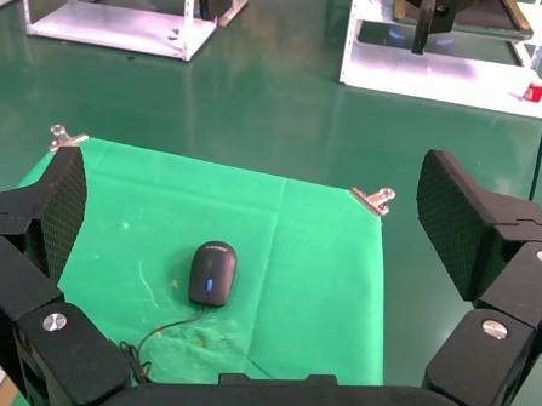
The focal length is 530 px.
Quick check: the mouse located at (211,273) wider than 36 mm?
yes
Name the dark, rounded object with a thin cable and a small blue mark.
It is a wired computer mouse.
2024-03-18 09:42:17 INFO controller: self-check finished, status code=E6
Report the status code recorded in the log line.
The status code is E6.
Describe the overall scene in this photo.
A green cloth is held by metal clips at its far corners, and a dark wired computer mouse rests on it. Black gripper fingers frame the view on the left and right. Beyond the cloth is a glossy green floor with white metal frames standing on it.
camera to the mouse located at (211,273) distance pls
roughly 688 mm
